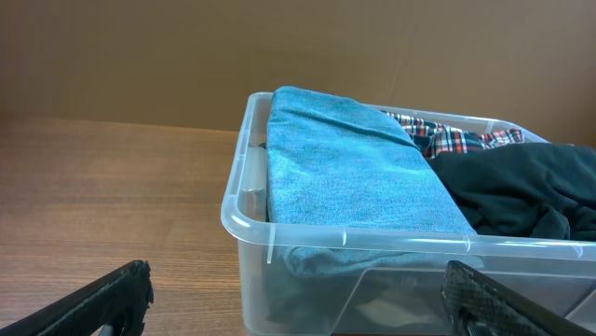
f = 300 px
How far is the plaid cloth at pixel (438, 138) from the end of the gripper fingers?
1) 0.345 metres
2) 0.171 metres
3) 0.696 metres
1) 0.345 metres
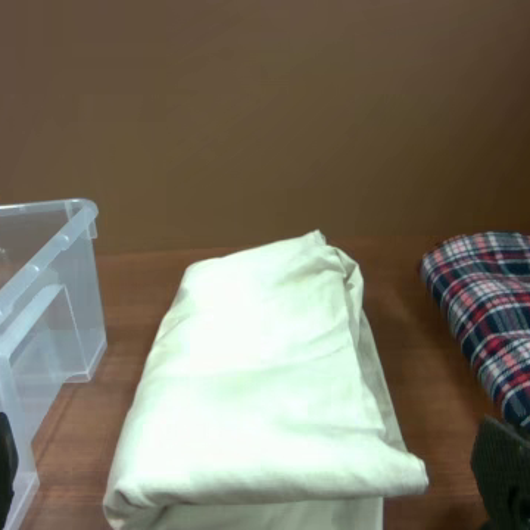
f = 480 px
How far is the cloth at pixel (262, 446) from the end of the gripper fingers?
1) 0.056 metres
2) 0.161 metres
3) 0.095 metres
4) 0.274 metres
2) 0.161 metres
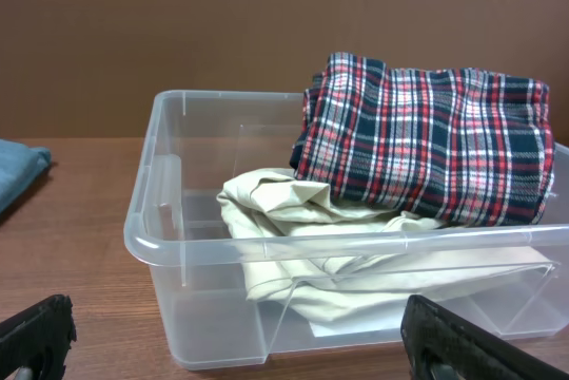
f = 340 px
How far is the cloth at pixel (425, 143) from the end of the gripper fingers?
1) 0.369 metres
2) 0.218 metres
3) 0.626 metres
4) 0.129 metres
2) 0.218 metres
